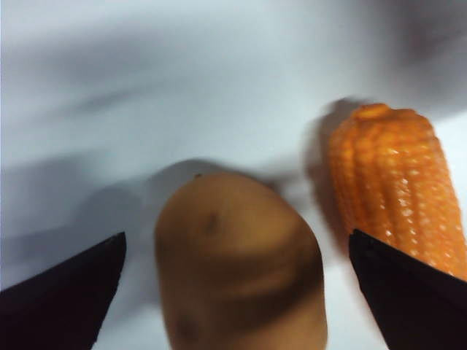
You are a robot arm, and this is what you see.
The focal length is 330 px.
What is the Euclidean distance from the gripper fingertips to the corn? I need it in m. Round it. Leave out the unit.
0.07
